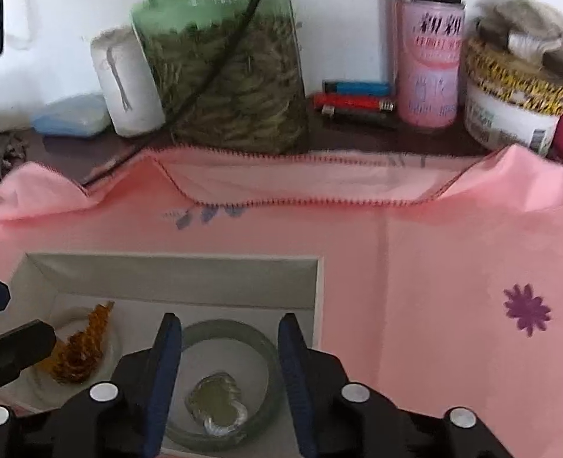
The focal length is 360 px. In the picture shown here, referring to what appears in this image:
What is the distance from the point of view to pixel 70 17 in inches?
12.92

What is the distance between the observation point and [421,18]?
235mm

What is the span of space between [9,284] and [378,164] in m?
0.264

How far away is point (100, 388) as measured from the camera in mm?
73

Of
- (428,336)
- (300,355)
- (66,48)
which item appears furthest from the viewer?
(66,48)

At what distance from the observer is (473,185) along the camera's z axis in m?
0.223

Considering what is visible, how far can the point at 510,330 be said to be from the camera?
169 millimetres

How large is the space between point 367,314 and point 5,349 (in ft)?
0.578

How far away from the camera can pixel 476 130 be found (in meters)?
0.288

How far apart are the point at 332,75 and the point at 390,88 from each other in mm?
62

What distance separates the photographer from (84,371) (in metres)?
0.165

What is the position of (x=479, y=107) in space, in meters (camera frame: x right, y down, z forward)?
(0.176, -0.104, 0.270)

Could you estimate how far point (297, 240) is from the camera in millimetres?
232

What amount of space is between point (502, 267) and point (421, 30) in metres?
0.186

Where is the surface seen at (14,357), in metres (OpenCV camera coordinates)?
(-0.102, 0.051, 0.106)

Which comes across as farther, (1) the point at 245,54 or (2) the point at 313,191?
(2) the point at 313,191

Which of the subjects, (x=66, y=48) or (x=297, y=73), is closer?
(x=297, y=73)

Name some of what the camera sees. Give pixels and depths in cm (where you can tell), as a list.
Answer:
- silver-rimmed gourd pendant (220, 407): 15.1 cm
- oval amber pendant (82, 351): 16.8 cm
- green bangle (232, 333)
- grey-white tray (173, 277): 18.6 cm
